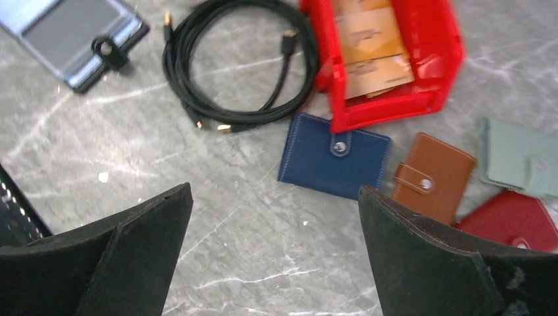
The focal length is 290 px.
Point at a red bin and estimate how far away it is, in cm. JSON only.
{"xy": [427, 22], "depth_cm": 27.8}
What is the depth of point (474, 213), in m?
0.317
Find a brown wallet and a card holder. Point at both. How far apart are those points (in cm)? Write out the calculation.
Brown wallet: at (433, 174), depth ≈ 30.5 cm
Card holder: at (331, 162), depth ≈ 29.5 cm
Difference across the image ≈ 11.2 cm
Depth difference = 30.5 − 29.5 = 1.0 cm
Total distance = √(difference across the image² + depth difference²) = √(11.2² + 1.0²) = 11.2 cm
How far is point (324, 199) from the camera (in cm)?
31.4
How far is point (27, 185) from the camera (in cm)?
29.0
